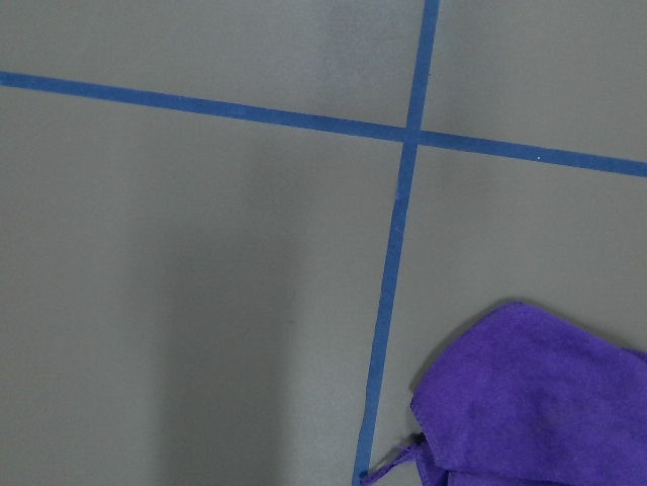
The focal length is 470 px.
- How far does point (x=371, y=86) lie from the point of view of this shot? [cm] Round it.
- 32 cm, roughly.
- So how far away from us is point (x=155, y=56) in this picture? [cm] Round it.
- Around 32 cm.
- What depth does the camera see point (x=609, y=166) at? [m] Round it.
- 0.32 m.
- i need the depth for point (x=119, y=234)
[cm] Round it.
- That's 33 cm.
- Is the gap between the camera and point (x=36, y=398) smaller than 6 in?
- No
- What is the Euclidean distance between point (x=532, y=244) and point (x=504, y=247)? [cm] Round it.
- ~2 cm
